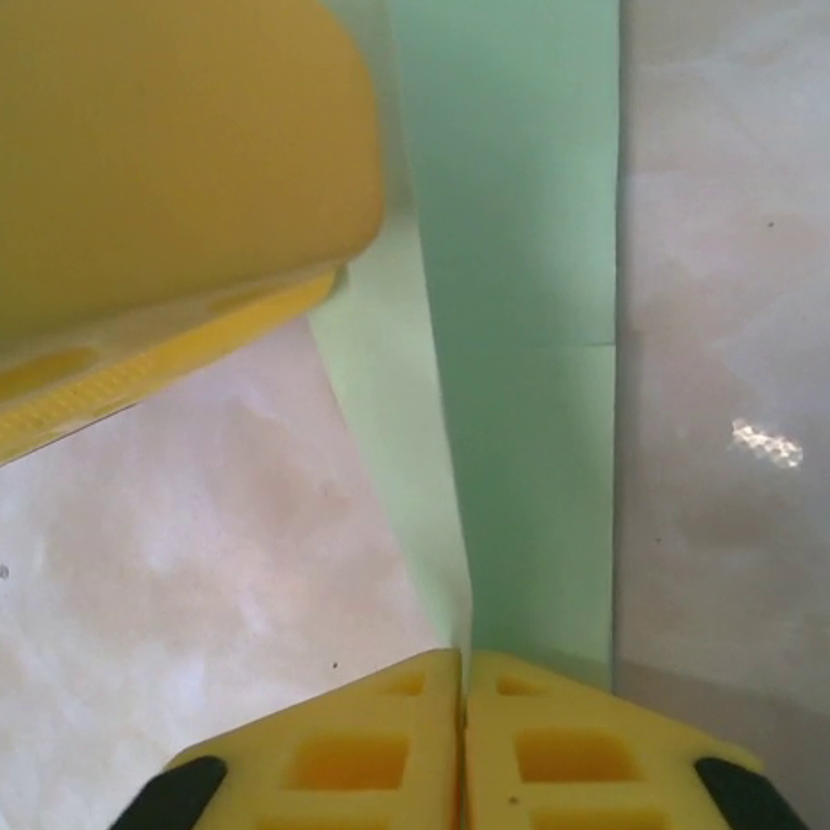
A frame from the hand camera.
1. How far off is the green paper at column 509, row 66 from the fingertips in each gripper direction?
0.6 centimetres right, then 7.4 centimetres up, then 3.7 centimetres forward
